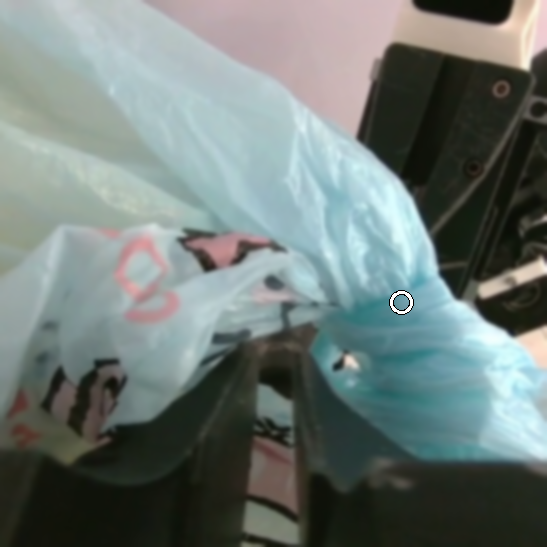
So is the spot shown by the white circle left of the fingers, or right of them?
right

